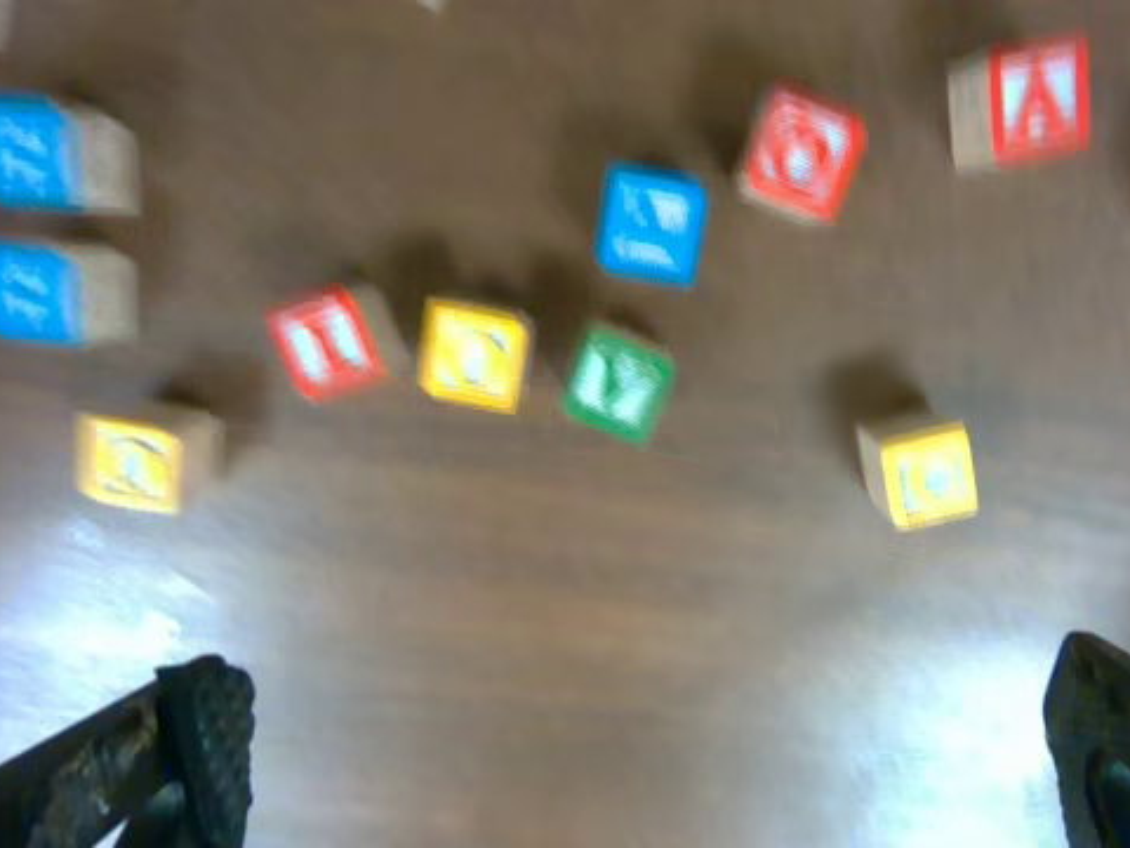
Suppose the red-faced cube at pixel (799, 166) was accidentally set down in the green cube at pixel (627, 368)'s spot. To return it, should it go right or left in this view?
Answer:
Right.
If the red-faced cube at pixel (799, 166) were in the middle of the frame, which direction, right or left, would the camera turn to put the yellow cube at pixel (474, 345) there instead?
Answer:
Left.
